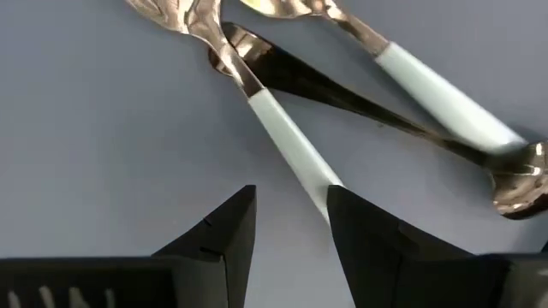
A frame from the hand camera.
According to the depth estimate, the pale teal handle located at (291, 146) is 11.1 cm from the camera.
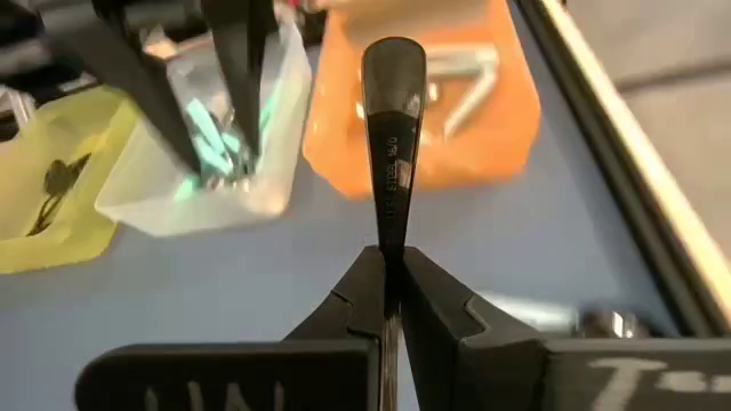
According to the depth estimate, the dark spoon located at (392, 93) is 8.9 cm from the camera.
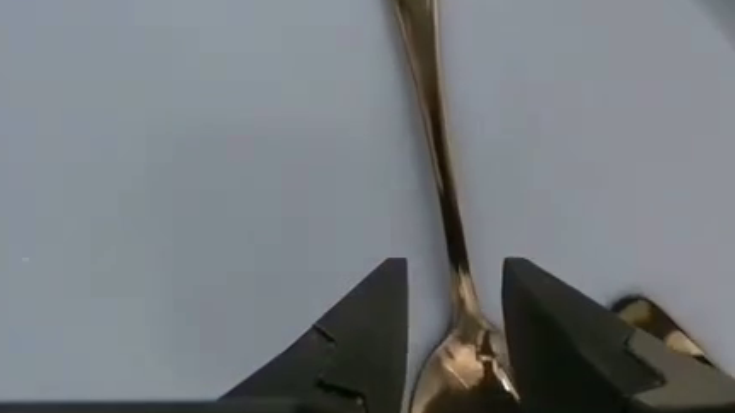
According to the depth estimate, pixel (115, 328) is 15.4 cm from the camera.
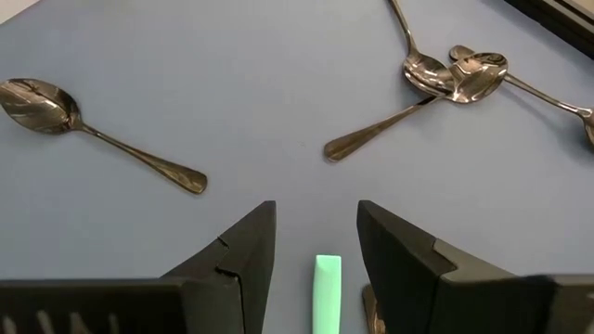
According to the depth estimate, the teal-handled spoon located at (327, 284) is 21.2 cm from the camera.
